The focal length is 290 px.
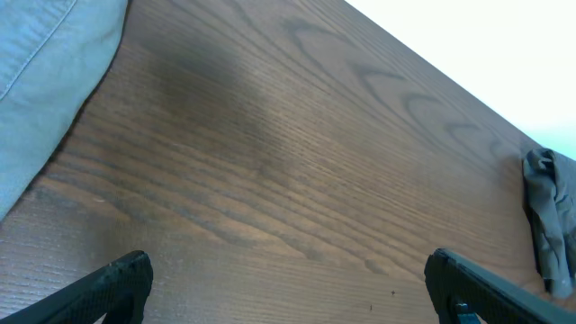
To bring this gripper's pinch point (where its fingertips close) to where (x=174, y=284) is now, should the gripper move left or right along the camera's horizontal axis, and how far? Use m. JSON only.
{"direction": "left", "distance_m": 0.090}

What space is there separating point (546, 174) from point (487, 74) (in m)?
0.24

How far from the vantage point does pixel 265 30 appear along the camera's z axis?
328 millimetres

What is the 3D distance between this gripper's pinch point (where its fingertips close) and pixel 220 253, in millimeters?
172

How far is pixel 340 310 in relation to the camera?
11.86 inches

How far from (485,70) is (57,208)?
1.968ft

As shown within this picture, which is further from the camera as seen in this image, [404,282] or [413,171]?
[413,171]

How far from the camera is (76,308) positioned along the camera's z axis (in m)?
0.06

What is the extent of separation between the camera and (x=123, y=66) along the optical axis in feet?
0.79

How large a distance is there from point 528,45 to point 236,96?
442 millimetres

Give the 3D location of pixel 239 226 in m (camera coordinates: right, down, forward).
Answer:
(-0.046, 0.058, 0.265)

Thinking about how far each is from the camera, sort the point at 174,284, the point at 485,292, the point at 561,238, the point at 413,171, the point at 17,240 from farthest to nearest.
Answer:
the point at 561,238 → the point at 413,171 → the point at 174,284 → the point at 17,240 → the point at 485,292

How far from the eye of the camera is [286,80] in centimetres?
32.8

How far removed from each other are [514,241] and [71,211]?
0.66 metres

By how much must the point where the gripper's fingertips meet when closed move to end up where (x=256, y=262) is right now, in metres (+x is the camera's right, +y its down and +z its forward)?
(-0.030, 0.057, 0.170)

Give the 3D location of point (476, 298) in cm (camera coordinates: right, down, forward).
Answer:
(4.6, 3.4, 7.1)

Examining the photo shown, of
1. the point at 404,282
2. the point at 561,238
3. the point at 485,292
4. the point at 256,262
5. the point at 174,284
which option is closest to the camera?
the point at 485,292

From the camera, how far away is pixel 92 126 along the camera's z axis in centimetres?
22.0

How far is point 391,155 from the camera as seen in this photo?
0.40m

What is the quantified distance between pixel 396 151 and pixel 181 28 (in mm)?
302

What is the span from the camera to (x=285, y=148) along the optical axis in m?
0.31

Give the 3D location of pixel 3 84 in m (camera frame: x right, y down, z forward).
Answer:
(-0.177, -0.048, 0.178)

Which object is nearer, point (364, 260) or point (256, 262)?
point (256, 262)

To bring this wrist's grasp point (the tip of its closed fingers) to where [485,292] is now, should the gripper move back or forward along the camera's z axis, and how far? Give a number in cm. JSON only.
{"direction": "back", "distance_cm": 2.7}

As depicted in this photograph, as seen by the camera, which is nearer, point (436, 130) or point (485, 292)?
point (485, 292)

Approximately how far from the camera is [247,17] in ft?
1.04

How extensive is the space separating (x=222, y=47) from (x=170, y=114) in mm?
93
